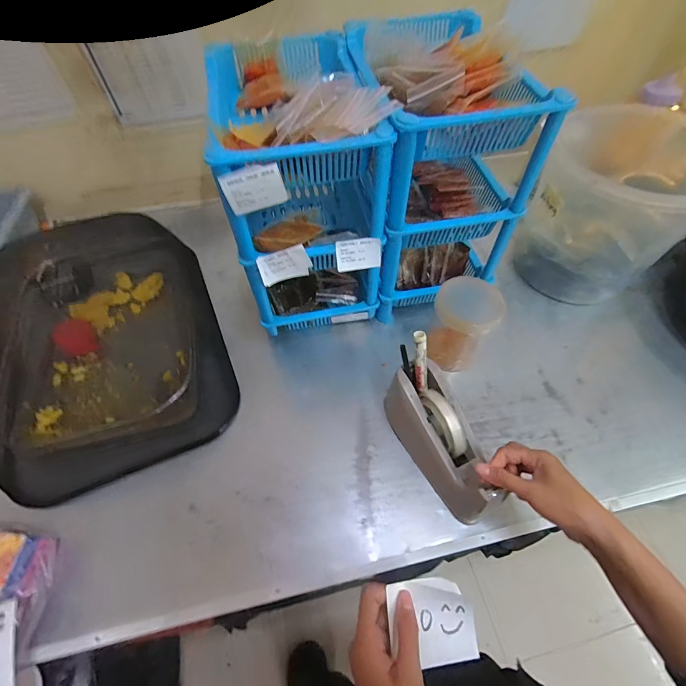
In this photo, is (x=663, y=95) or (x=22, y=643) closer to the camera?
(x=22, y=643)

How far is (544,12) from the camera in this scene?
0.78m

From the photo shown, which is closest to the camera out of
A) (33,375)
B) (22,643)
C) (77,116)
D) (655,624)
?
(655,624)

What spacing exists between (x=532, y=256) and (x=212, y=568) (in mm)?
701

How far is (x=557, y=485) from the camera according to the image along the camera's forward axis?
1.162 feet

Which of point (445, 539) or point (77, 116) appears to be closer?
point (445, 539)

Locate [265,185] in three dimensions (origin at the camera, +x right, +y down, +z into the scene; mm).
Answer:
(-81, -164, 378)

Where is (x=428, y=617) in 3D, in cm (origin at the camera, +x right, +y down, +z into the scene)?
(7.6, 24.4, 32.4)

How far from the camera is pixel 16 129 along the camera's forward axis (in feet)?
2.34

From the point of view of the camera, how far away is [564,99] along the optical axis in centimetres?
37.8

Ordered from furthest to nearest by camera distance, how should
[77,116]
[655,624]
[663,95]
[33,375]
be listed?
1. [77,116]
2. [663,95]
3. [33,375]
4. [655,624]

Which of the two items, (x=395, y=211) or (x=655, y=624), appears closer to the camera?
(x=655, y=624)

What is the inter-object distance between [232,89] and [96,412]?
51.5 centimetres

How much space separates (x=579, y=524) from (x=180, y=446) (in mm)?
491

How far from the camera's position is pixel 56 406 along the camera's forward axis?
55.1cm

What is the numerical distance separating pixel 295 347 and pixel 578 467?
18.31 inches

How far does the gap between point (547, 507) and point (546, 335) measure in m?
0.38

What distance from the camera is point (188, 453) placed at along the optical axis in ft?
1.72

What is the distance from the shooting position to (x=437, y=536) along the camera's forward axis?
18.38 inches

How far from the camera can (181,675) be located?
3.323 ft

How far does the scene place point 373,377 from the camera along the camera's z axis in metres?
0.58

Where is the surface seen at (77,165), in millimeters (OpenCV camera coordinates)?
(-586, -392, 803)

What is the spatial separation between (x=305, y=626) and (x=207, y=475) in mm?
884
